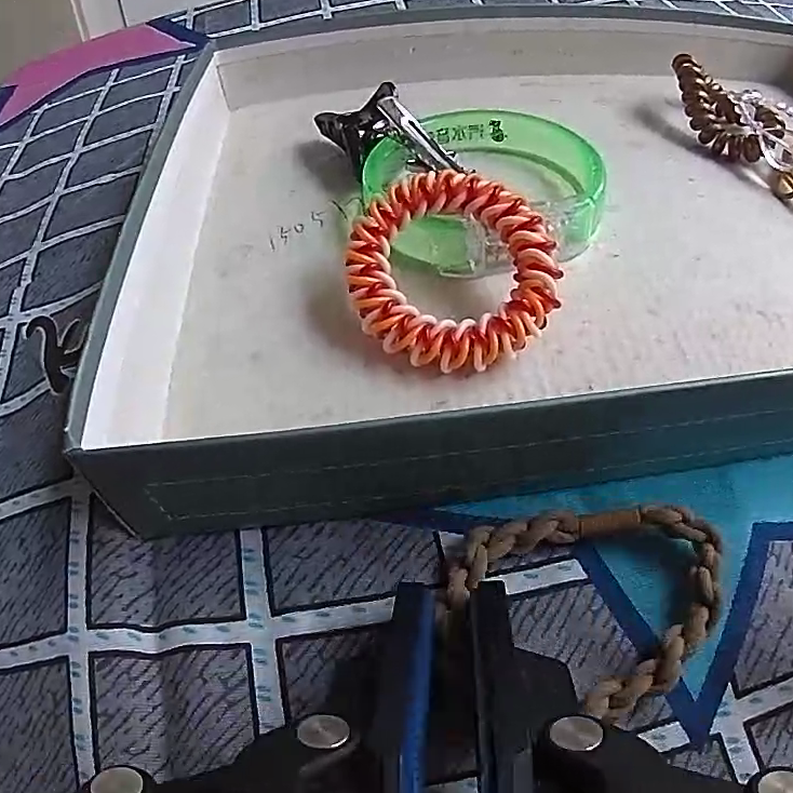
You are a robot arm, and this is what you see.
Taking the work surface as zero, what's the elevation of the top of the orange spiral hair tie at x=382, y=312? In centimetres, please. It reaches 3 cm.
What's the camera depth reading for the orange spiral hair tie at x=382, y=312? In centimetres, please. Around 16 cm.
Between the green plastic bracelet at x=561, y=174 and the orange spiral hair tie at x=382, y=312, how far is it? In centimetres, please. I get 9 cm.
